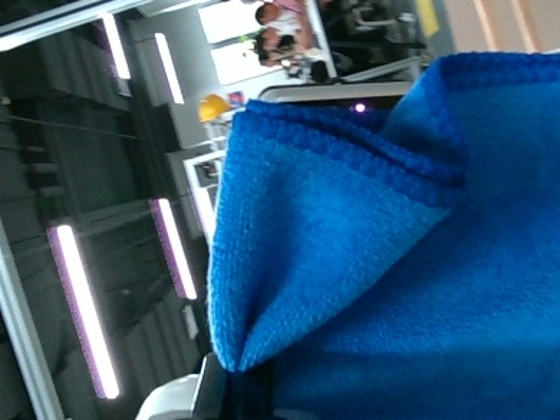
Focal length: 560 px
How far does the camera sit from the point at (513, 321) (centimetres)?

14 centimetres from the camera.

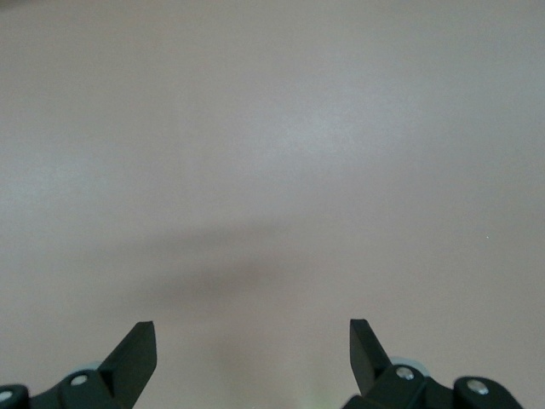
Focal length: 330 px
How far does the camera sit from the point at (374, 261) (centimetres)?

65 centimetres from the camera.

